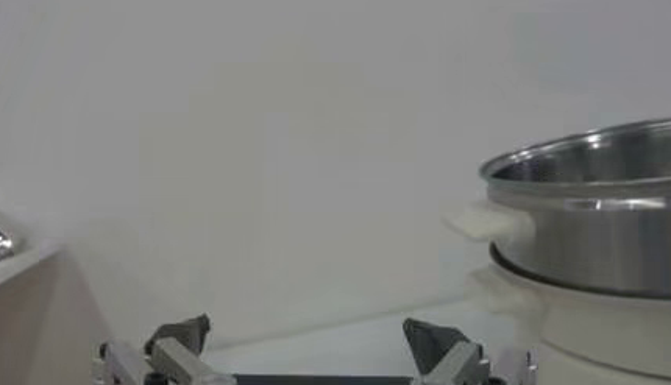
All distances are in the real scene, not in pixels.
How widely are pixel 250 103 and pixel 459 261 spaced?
36.4 centimetres

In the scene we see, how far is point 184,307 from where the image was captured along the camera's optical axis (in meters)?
0.722

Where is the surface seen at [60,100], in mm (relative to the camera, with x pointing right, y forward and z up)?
(-375, 669, 125)

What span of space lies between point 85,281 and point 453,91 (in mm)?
579

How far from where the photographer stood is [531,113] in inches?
28.08

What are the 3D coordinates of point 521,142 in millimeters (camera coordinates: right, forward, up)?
(251, 719, 67)

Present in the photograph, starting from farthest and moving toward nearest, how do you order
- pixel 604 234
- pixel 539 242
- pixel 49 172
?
1. pixel 49 172
2. pixel 539 242
3. pixel 604 234

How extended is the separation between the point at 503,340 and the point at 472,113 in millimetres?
295

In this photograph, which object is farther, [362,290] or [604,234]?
[362,290]

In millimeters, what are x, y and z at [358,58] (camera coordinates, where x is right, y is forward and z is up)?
(29, 689, 177)

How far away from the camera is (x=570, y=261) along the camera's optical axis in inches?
14.19

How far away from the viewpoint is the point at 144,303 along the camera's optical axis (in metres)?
0.718

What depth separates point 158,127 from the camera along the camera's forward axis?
683mm

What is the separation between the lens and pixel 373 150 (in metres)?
0.707

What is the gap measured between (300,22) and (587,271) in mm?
476

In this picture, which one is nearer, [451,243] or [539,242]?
[539,242]

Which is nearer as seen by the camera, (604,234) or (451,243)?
(604,234)

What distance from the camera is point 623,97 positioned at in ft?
2.347

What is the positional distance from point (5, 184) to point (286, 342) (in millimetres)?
453

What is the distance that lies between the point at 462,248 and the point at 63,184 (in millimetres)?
566

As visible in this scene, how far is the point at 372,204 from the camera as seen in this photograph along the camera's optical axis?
718mm

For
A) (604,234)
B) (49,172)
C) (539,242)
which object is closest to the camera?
(604,234)

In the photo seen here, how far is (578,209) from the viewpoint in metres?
0.346
